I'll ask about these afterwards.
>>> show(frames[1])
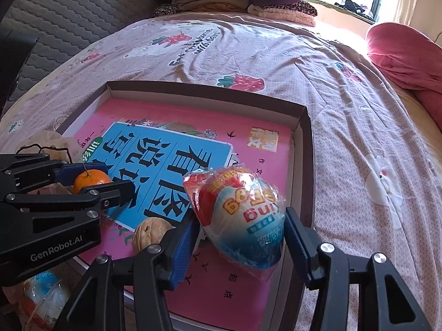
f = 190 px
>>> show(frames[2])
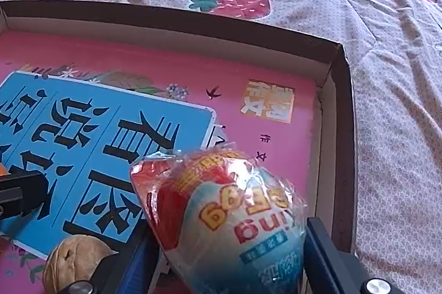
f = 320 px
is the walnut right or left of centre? Left.
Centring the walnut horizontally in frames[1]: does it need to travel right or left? Right.
